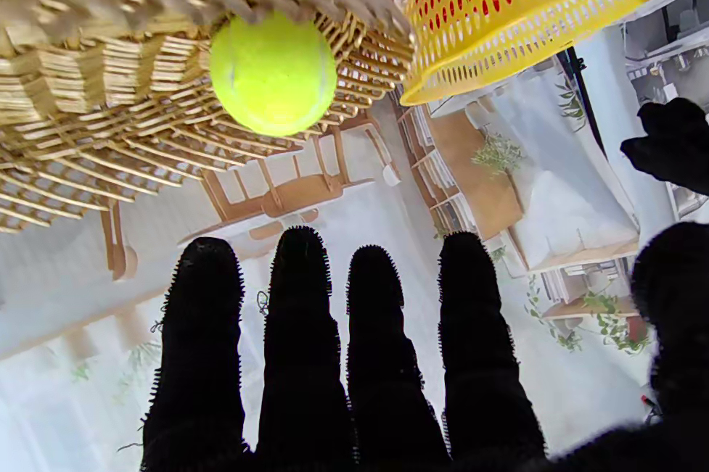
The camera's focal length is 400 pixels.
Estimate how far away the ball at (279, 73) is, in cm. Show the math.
Actual span ~ 6.0 cm
Edge pixels: (212, 84), (335, 65)
Span in pixels = sqrt((335 - 212)**2 + (84 - 65)**2) = 124 px
Distance = focal length * actual span / span in pixels = 400 * 6.0 / 124 = 19.4 cm
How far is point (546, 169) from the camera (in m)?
1.065
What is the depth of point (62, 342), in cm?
48.3
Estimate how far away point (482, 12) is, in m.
0.222
